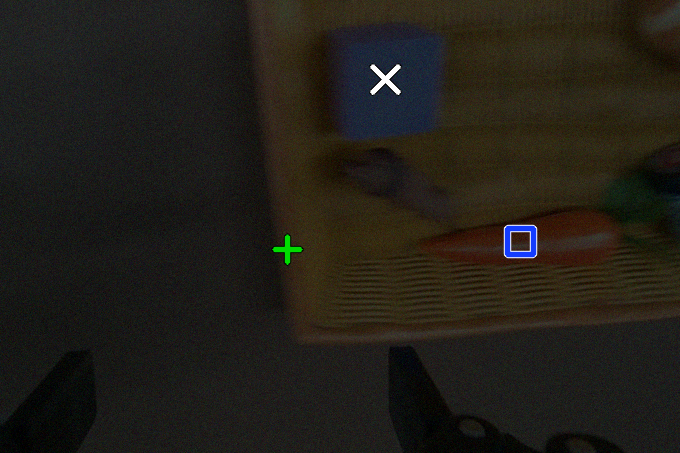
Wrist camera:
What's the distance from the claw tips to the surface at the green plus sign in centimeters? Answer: 17.6
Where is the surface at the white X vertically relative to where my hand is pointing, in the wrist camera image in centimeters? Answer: up by 10.0
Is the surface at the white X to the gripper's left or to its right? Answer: right
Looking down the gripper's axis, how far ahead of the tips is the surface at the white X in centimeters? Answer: 15.8
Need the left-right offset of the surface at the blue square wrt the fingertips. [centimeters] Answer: right by 20.2
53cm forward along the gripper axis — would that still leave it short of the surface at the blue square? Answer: No.
